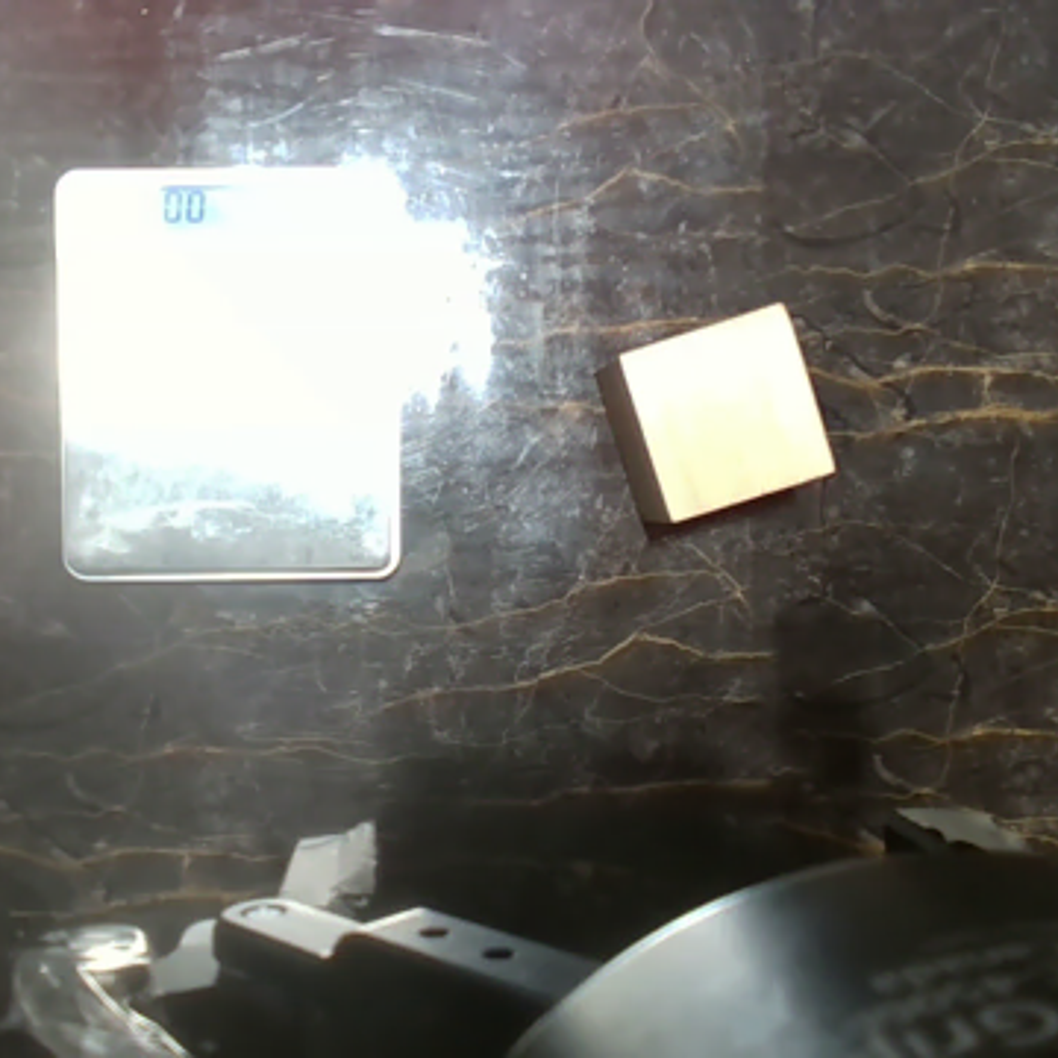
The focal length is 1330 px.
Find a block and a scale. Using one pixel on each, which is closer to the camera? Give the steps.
Block: pixel (709, 398), depth ≈ 37.2 cm
Scale: pixel (251, 336), depth ≈ 41.2 cm
Compare the depths: 37.2 < 41.2
Answer: block
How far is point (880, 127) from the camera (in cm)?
41.9
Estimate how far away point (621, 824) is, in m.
0.42
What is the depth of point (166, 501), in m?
0.41
